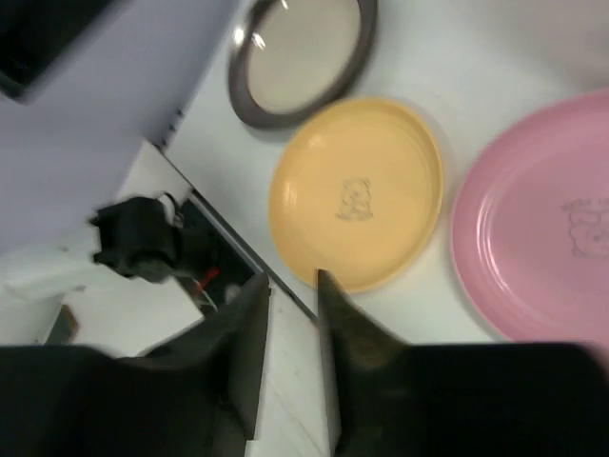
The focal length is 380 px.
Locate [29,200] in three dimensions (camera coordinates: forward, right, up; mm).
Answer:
(598, -446, 50)

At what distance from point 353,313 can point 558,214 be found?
26.4 centimetres

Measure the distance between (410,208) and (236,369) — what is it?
299mm

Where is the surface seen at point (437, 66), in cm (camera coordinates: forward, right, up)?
(36.7, 12.9, 16.2)

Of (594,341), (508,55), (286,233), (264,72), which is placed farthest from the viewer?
(264,72)

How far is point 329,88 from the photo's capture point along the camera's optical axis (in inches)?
16.35

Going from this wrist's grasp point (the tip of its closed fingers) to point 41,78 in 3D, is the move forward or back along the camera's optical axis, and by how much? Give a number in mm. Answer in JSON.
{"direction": "forward", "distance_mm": 23}

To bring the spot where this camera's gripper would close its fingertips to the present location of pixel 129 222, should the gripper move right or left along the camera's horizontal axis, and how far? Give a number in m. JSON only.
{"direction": "left", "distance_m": 0.180}

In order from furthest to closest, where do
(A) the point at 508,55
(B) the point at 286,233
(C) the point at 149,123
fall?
(C) the point at 149,123
(B) the point at 286,233
(A) the point at 508,55

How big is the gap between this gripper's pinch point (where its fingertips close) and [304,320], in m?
0.27

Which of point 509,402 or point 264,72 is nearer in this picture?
point 509,402

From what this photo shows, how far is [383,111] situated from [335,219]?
120 mm

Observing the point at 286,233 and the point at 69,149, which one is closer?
the point at 286,233

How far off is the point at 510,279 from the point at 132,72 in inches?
23.79

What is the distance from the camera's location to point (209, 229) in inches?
20.27

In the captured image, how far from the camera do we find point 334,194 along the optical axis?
40.7 cm

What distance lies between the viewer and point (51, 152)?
58.2cm

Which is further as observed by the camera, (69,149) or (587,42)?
(69,149)

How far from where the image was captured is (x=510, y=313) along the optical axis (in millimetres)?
293

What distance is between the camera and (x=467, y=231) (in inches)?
12.70

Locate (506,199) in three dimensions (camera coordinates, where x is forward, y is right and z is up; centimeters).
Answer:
(31.0, 16.6, 2.7)

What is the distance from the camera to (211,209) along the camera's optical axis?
53.1 cm

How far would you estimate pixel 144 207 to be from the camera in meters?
0.41

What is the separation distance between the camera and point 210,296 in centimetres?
49.4

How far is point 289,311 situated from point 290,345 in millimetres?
35

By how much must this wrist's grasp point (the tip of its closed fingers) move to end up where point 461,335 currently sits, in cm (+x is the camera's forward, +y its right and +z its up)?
(16.3, 13.5, -6.8)

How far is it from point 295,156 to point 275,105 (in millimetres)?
96
